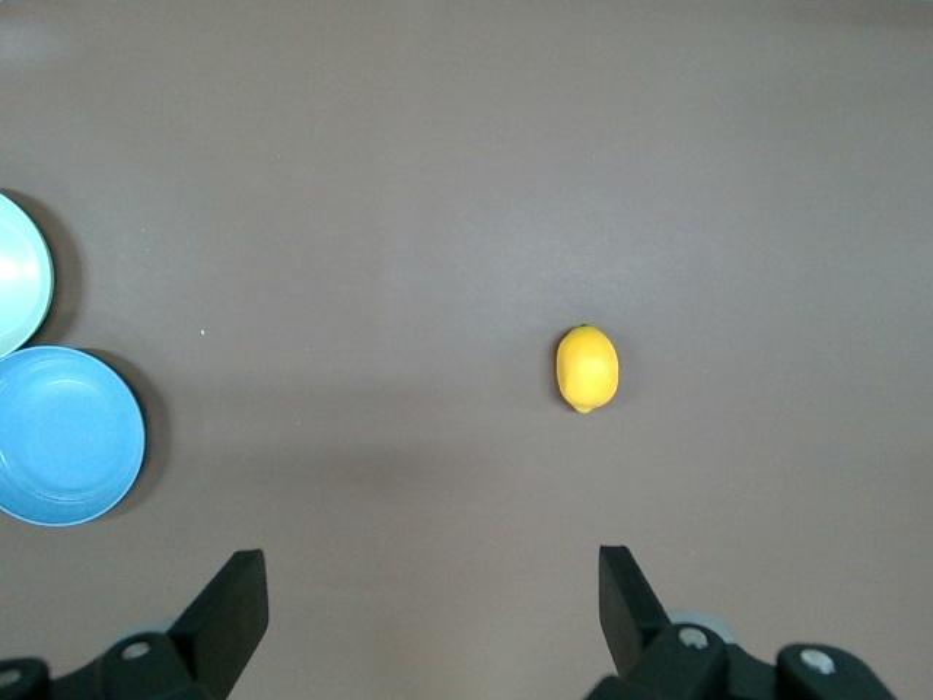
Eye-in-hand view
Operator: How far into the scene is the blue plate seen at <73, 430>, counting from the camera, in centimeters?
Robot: I'd say 62.6 cm.
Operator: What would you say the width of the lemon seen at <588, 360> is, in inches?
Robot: 2.5 in, roughly.
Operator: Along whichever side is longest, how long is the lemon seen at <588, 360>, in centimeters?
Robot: Maybe 8.8 cm.
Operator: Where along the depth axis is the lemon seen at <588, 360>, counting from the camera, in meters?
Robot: I'd estimate 0.562 m.
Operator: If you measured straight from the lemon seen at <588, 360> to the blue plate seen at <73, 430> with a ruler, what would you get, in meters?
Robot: Straight line: 0.571 m.
